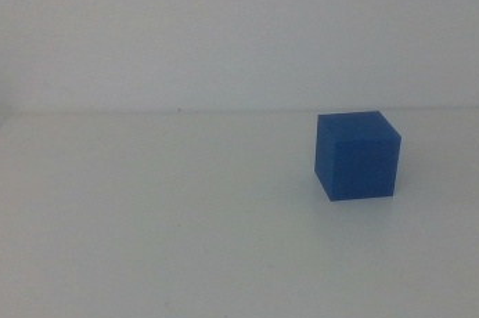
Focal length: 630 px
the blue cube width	6.4 centimetres
